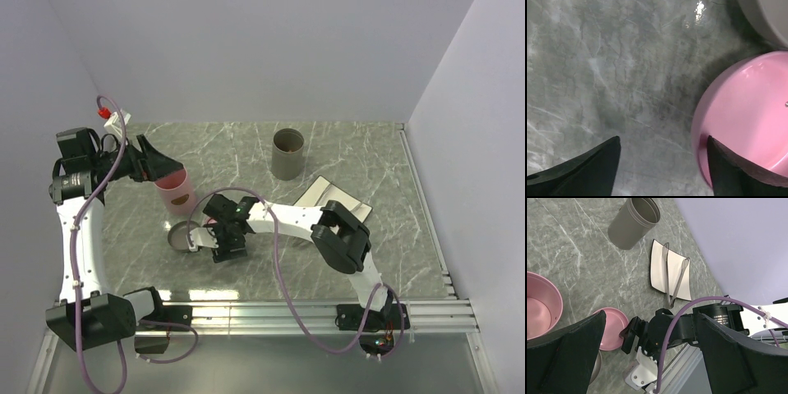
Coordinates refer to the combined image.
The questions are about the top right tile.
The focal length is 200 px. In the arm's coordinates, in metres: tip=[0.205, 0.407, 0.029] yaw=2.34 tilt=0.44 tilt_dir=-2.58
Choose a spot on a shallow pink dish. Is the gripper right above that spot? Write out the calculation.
Shallow pink dish: at (767, 113)
Going straight down, the gripper lands at: (661, 131)
Offset right in the picture ~ 0.082 m
Offset up in the picture ~ 0.016 m
Picture right, in the arm's axes = (cos(yaw), sin(yaw)) = (cos(2.34), sin(2.34)) = (-0.696, 0.718)
Picture up, in the arm's axes = (-sin(yaw), cos(yaw)) = (-0.718, -0.696)
Move = offset right * picture right + offset up * picture up = 0.082 * (-0.696, 0.718) + 0.016 * (-0.718, -0.696) = (-0.069, 0.048) m
New position = tip + move = (0.205, 0.407) + (-0.069, 0.048) = (0.136, 0.455) m
Distance to move = sqrt((-0.069)**2 + 0.048**2) = 0.084 m
Lined up (within 0.02 m)? 0.084 >= 0.02, so no
